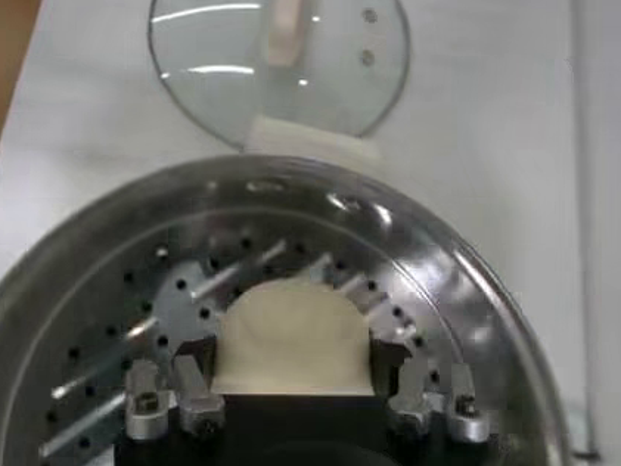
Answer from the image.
Question: Camera-to-pixel (24,378) range in cm?
Answer: 24

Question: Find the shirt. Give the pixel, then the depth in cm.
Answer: No shirt in this image.

Question: Point to the baozi.
Answer: (289,341)

